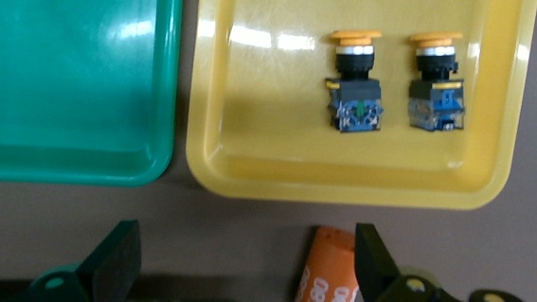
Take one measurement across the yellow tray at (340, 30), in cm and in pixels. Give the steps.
Physical size: about 26.3 cm
Opposite edges: (199, 23), (530, 41)
Size in pixels = sqrt((530 - 199)^2 + (41 - 23)^2) = 331 px
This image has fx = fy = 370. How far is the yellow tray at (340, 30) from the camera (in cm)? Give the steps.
Distance = focal length * physical size / size in pixels = 370 * 26.3 / 331 = 29.4 cm
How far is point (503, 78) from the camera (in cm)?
30.3
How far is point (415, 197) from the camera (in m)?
0.30
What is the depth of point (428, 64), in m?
0.29
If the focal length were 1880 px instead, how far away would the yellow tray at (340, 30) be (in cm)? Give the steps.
Distance = focal length * physical size / size in pixels = 1880 * 26.3 / 331 = 149.4 cm
